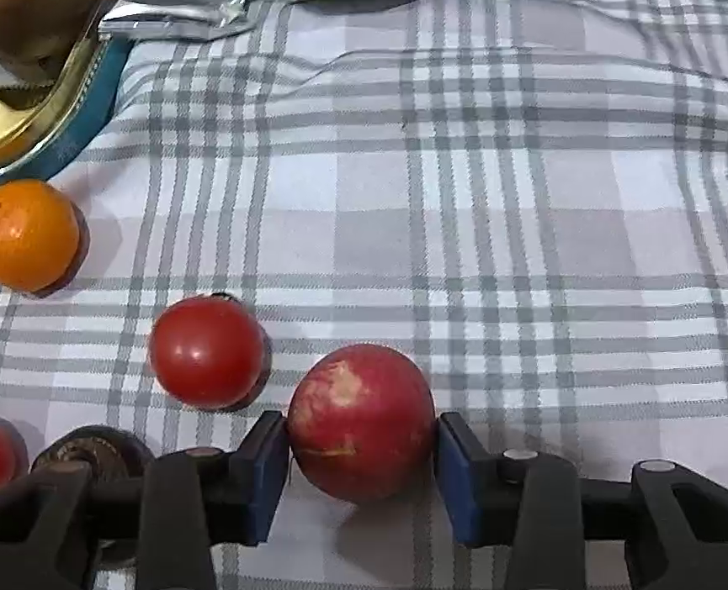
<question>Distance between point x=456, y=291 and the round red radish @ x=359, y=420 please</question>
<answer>Close to 8 cm.</answer>
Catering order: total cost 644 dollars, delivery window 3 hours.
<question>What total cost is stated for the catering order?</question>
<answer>644 dollars</answer>
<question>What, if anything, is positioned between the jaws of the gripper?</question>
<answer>A round, red object resembling a radish is between the gripper's jaws.</answer>
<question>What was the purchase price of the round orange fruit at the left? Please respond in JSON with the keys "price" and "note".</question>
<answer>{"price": null, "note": "The price cannot be determined from the photo."}</answer>
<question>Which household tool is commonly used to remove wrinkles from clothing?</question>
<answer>A clothes iron</answer>
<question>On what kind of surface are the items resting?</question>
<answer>The items are resting on a white and grey checked cloth.</answer>
